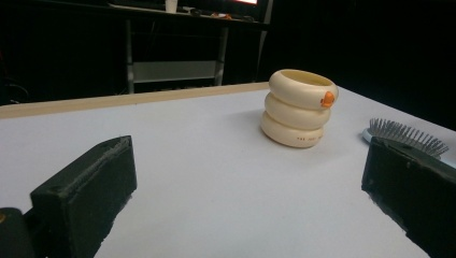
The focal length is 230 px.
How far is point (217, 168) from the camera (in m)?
0.292
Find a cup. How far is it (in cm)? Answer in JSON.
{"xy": [298, 108], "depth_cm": 32.8}
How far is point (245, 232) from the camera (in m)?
0.216
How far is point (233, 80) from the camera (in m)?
2.370
